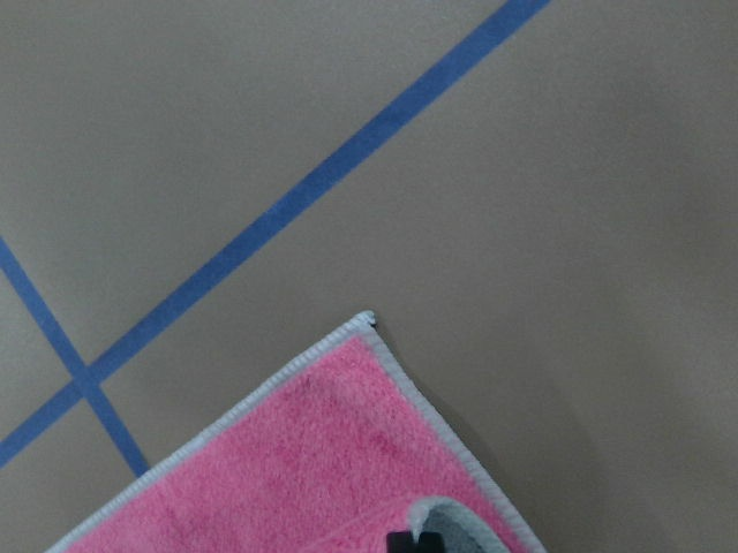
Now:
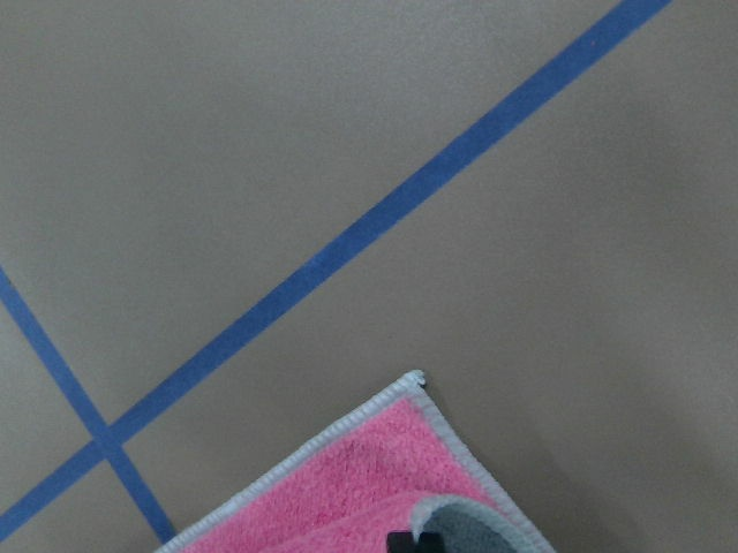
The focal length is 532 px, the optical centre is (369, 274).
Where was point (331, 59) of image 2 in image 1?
[291, 16]
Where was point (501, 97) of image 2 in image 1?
[446, 50]
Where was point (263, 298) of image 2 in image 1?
[228, 244]
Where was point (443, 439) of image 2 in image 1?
[390, 374]
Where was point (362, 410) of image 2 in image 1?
[317, 348]
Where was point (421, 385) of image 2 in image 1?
[371, 324]
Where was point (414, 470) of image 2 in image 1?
[363, 402]
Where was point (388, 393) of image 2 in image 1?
[341, 332]
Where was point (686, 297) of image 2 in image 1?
[615, 239]
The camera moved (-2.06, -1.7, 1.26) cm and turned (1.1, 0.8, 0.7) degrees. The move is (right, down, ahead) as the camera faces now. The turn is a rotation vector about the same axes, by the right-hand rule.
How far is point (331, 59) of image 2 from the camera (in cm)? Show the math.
Same point in image 1: (291, 16)
Lens distortion: small
Corrected for the turn = (291, 16) rotated by (-1.1, -0.8, -0.7) degrees = (281, 29)
Disparity in x = 281 - 331 = -50 px
Pixels from centre = 281 - 369 = -88 px
Depth = (focal length × move right - pixels from centre × move ahead) / disparity = (532 × (-2.06) - (-88) × 1.26) / (-50) = (-1095.92 - (-110.88)) / (-50) = -985.04 / (-50) = 19.7 cm
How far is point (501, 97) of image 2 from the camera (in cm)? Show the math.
Same point in image 1: (446, 50)
Lens distortion: small
Corrected for the turn = (446, 50) rotated by (-1.1, -0.8, -0.7) degrees = (435, 61)
Disparity in x = 435 - 501 = -66 px
Pixels from centre = 435 - 369 = 66 px
Depth = (focal length × move right - pixels from centre × move ahead) / disparity = (532 × (-2.06) - 66 × 1.26) / (-66) = (-1095.92 - 83.16) / (-66) = -1179.08 / (-66) = 17.9 cm
